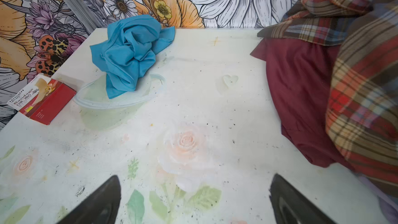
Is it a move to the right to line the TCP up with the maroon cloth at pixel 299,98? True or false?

true

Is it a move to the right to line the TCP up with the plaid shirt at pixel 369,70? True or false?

true

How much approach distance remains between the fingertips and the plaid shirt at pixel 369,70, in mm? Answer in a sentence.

The axial distance from the jaws to the plaid shirt at pixel 369,70 is 79 millimeters.

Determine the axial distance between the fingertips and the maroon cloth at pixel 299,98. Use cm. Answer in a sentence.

Counting only the direction the gripper points, the maroon cloth at pixel 299,98 is ahead of the jaw tips by 16.1 centimeters.

